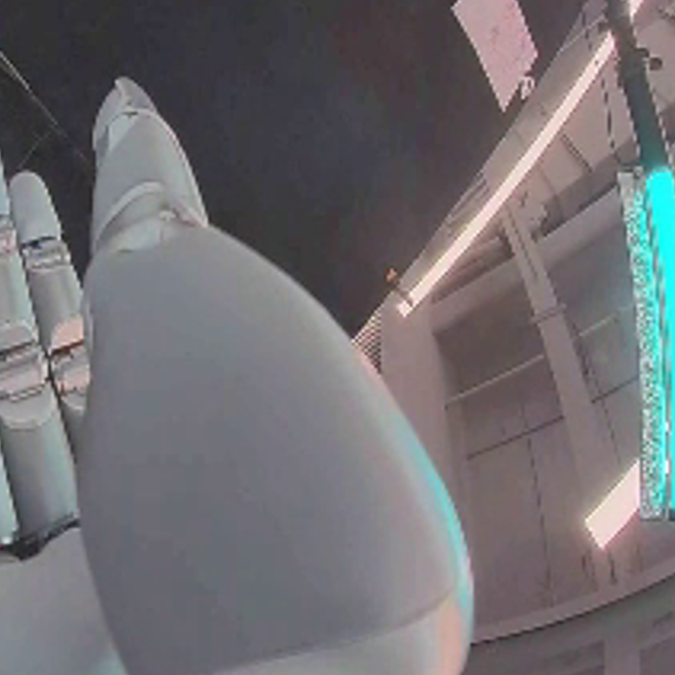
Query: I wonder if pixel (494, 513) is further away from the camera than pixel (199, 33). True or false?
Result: true
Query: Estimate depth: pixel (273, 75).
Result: approx. 96.5 centimeters
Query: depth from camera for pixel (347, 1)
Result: approx. 96.5 centimeters
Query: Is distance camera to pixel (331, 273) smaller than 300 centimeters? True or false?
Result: true
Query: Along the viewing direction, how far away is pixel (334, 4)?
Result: approx. 95.4 centimeters
